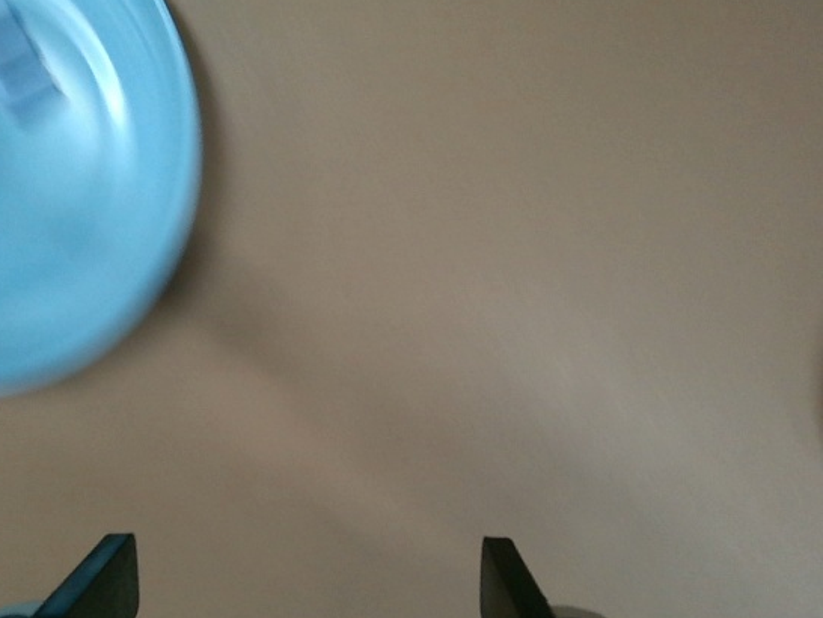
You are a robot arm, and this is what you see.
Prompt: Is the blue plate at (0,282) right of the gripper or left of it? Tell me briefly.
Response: Hmm, left.

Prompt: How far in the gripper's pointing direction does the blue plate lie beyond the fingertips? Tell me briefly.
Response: 3 inches or so.

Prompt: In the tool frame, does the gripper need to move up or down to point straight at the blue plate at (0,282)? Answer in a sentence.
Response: It's up in the gripper's frame.

